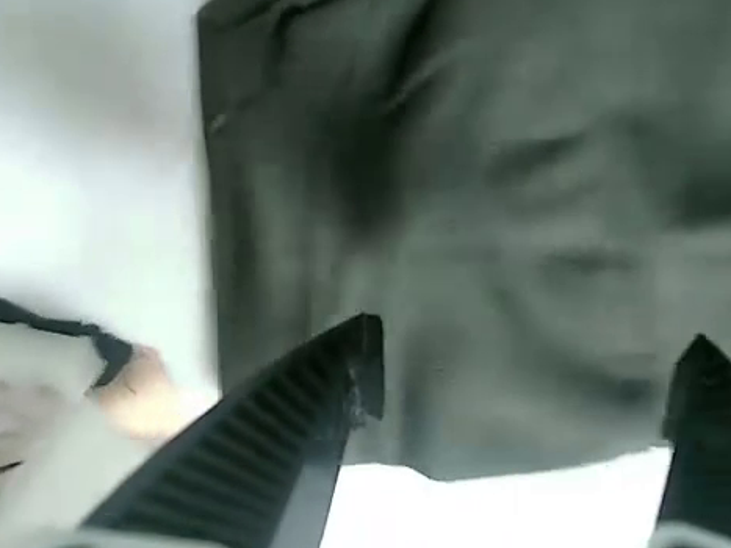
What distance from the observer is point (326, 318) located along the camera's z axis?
0.575 feet

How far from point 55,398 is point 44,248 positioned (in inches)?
1.42

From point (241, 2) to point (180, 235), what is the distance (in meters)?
0.06

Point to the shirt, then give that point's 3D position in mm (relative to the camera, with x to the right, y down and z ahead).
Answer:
[609,177], at (54, -21, 151)

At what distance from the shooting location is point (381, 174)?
0.16m

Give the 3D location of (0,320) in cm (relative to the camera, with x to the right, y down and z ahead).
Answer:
(-9.0, 1.1, 18.3)

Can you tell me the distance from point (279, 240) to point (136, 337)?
4.7cm

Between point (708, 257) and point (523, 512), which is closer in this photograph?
point (708, 257)

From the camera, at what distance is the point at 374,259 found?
0.17 meters

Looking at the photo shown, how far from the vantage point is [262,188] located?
160mm

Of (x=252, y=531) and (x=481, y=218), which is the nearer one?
(x=252, y=531)

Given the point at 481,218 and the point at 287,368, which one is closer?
the point at 287,368

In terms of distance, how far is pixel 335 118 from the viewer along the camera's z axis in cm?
15.1

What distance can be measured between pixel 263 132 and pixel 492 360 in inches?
3.12

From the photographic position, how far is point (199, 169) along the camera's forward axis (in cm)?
15.9

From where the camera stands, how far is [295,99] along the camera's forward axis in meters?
0.15

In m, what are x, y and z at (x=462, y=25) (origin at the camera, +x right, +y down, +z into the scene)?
(0.019, -0.050, 0.138)

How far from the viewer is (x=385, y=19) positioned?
0.458ft
